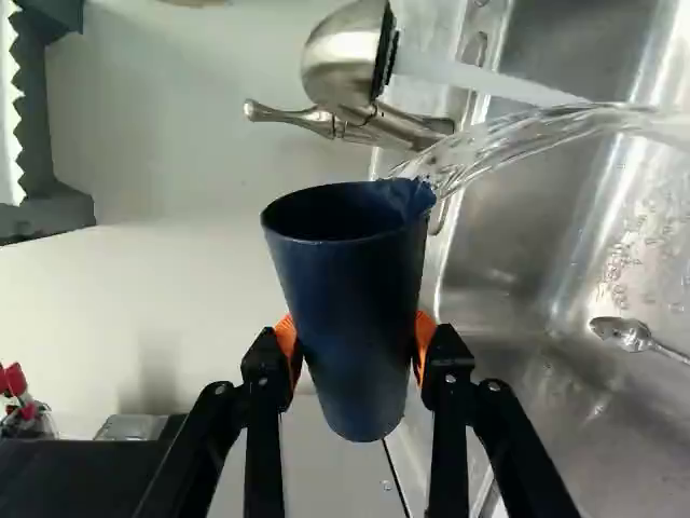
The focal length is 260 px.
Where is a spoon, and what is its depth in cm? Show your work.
Position in the image: (620, 332)
Opposite edges: (637, 352), (643, 323)
Span in the image = √((643 − 637)² + (352 − 323)²) = 30 px
True span ≈ 3.4 cm
Depth = focal length × true span ÷ span in the image = 260 × 3.4 ÷ 30 = 29.5 cm
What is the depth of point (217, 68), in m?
0.373
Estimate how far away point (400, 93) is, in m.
0.405
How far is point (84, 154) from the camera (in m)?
0.374
